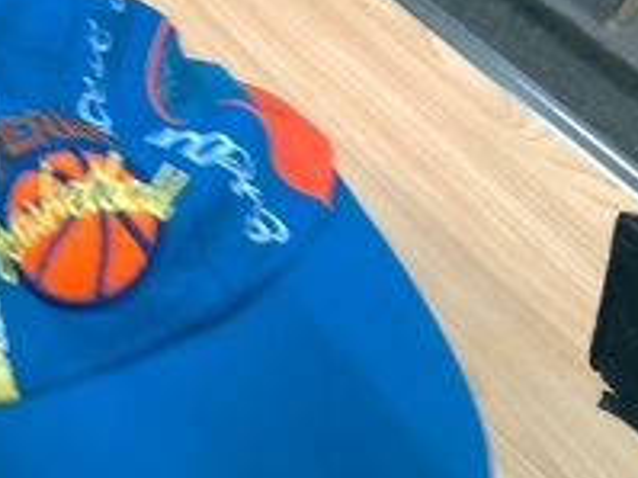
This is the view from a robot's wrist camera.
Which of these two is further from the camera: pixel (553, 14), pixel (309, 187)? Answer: pixel (553, 14)
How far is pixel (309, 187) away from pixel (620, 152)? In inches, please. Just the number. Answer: 49.2
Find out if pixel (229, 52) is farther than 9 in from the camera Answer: Yes
